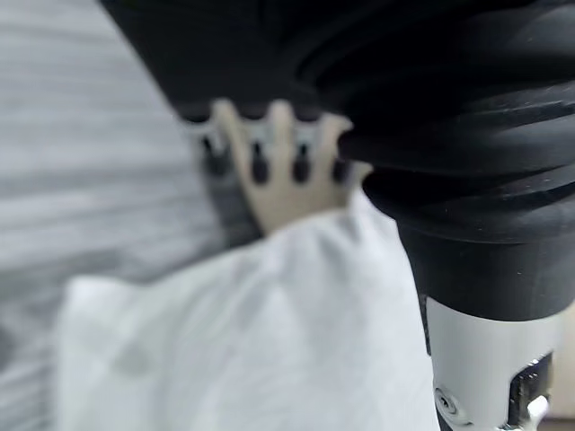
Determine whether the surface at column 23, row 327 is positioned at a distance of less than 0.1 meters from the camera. no
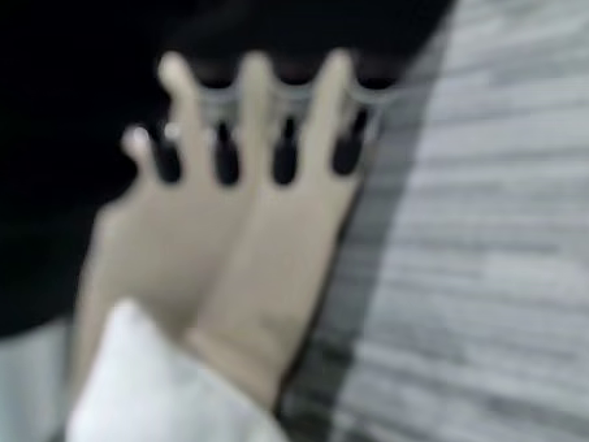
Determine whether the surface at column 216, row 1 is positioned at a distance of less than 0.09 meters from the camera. yes
